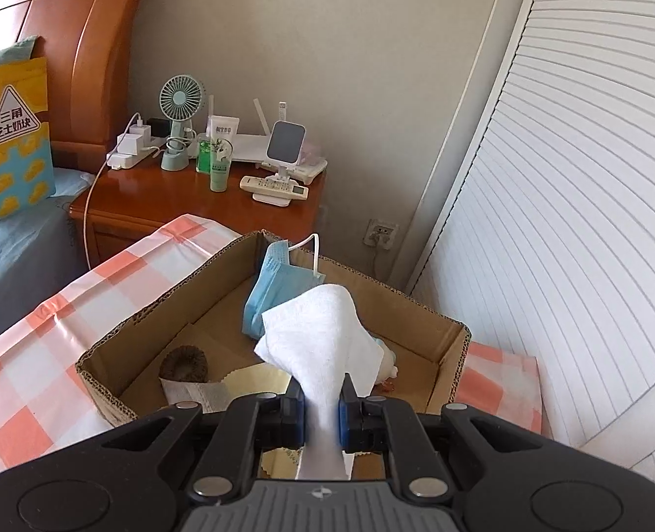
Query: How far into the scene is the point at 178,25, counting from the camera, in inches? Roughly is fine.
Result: Roughly 28 in.
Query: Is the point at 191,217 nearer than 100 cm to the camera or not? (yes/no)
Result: Yes.
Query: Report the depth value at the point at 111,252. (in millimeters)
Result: 626 mm, roughly.
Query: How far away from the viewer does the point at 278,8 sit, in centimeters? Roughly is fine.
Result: Its depth is about 69 cm.
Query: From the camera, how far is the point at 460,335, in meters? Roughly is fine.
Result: Somewhere near 0.35 m.
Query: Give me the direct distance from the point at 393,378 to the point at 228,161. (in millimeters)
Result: Roughly 519 mm.
